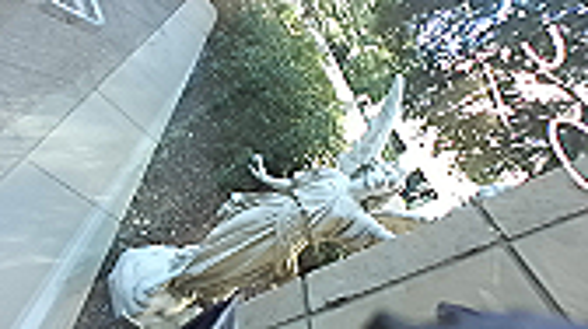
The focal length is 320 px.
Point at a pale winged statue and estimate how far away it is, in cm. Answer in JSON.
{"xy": [166, 278], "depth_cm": 122.2}
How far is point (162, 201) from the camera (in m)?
1.902
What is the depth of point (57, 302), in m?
1.155
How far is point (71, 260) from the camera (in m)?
1.272
